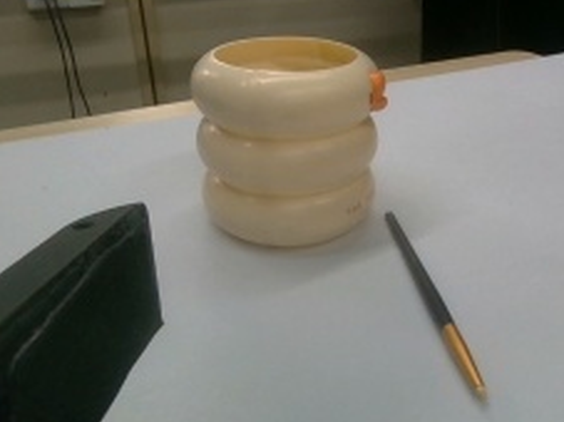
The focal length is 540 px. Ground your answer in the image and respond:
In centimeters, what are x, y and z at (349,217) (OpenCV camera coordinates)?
(3.8, 0.3, 29.9)

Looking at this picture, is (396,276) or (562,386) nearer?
(562,386)

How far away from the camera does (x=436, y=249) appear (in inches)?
11.67

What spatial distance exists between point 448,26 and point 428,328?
140.8 centimetres

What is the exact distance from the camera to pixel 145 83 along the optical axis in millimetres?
1533

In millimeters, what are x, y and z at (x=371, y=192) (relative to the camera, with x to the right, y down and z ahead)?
(53, -11, 314)

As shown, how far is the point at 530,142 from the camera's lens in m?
0.42

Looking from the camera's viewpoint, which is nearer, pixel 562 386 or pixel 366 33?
pixel 562 386

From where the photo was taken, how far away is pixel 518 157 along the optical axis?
0.39 meters

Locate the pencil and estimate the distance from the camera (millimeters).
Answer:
(436, 301), 250 millimeters

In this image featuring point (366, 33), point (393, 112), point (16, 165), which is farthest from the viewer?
point (366, 33)

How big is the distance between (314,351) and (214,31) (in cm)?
146.1

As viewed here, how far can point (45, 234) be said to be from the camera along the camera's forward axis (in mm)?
327

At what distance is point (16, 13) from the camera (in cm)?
131.6

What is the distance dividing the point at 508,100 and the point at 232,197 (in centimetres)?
34.0

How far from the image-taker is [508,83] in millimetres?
549

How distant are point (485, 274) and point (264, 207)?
0.12 metres

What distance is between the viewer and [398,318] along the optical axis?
250 mm
